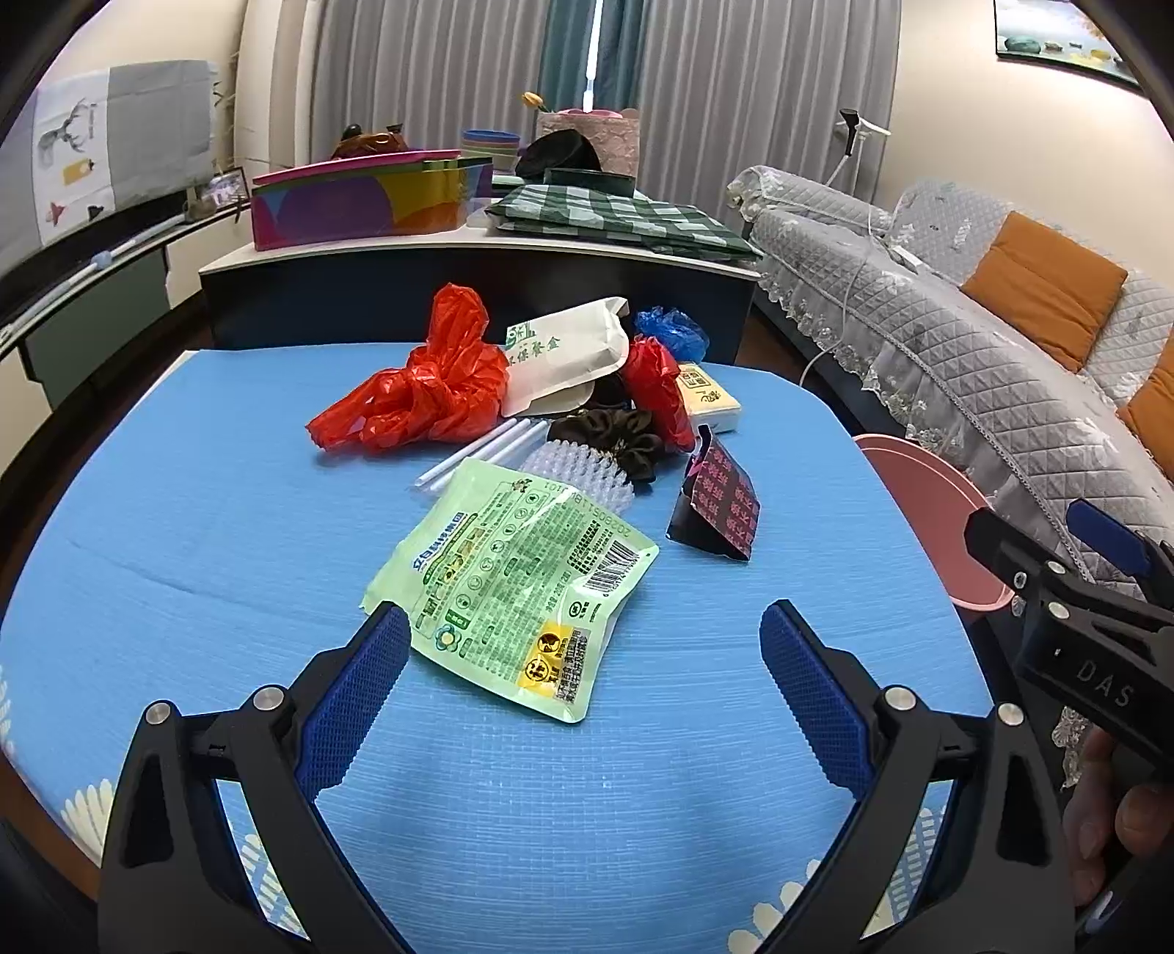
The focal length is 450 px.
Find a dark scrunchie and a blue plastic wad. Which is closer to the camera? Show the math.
Dark scrunchie: pixel (613, 437), depth ≈ 27.0 cm
Blue plastic wad: pixel (672, 331), depth ≈ 34.5 cm
Compare the depths: 27.0 < 34.5
Answer: dark scrunchie
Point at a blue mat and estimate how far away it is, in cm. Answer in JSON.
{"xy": [221, 529], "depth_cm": 20.8}
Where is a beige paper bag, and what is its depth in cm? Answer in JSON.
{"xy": [566, 353], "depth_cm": 30.5}
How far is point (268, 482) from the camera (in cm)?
24.3
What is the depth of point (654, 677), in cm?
18.8
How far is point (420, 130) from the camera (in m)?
1.55
